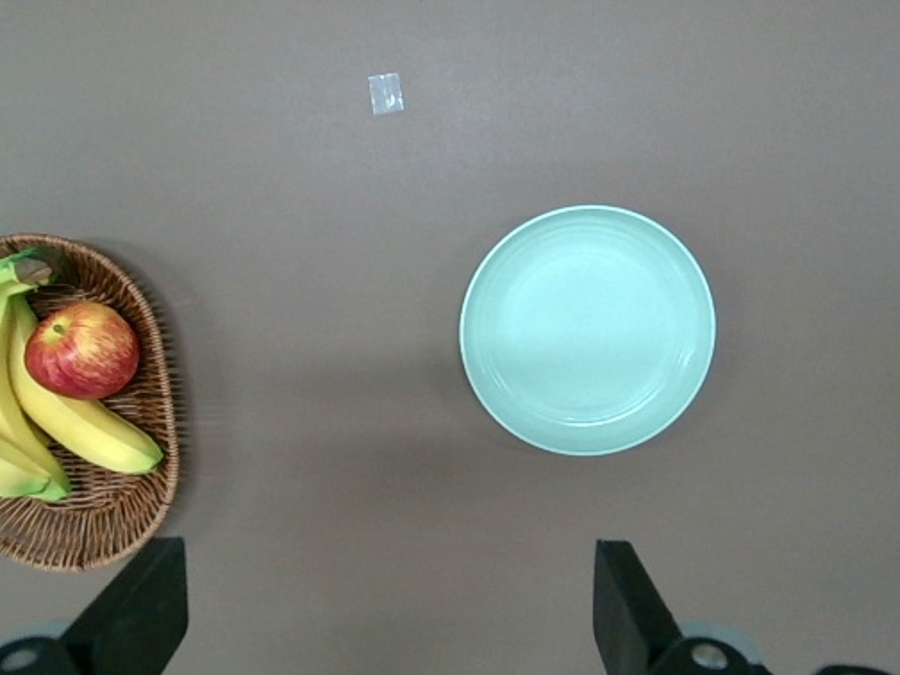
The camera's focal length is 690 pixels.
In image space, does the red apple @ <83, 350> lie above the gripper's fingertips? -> yes
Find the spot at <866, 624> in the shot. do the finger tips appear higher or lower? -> higher
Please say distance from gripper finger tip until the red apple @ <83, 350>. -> about 427 mm
